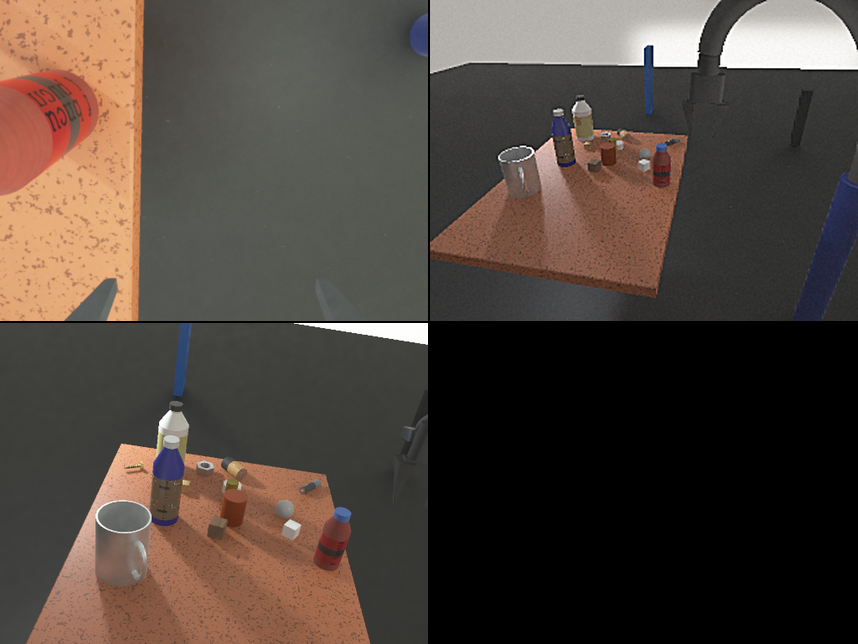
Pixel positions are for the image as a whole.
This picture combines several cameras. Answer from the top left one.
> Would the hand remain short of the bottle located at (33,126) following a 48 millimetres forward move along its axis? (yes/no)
Yes
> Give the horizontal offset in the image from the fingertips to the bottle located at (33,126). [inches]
Left: 3.2 inches
